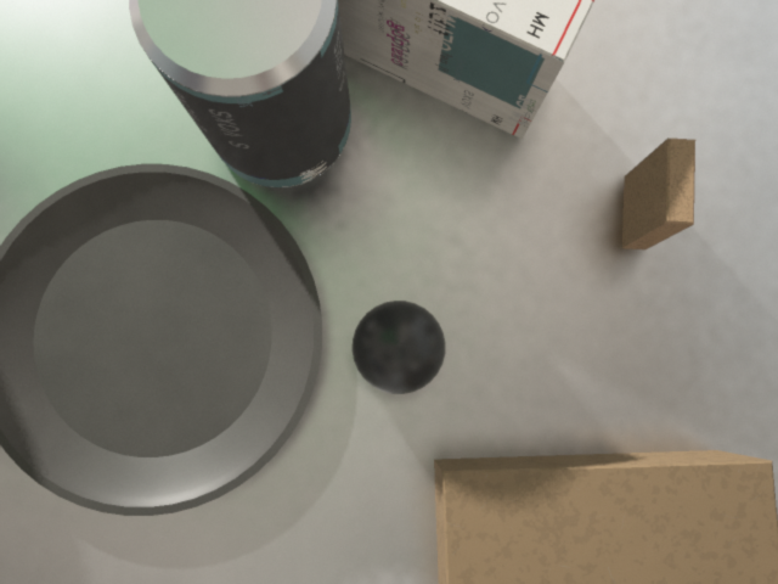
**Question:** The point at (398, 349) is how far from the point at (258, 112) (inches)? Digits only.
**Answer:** 4

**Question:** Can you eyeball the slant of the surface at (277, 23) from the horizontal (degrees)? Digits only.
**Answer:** 0

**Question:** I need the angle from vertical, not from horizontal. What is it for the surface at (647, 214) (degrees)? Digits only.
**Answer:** 0

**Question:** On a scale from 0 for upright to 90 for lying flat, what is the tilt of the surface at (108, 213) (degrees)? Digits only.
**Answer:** 66

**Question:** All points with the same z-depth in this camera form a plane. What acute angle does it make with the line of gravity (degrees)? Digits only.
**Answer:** 83

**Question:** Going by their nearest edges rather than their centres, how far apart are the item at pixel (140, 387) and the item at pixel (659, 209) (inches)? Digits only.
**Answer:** 5

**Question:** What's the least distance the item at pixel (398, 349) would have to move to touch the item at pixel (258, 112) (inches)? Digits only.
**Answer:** 3

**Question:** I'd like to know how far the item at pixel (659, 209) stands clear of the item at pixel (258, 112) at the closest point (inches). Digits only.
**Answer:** 5

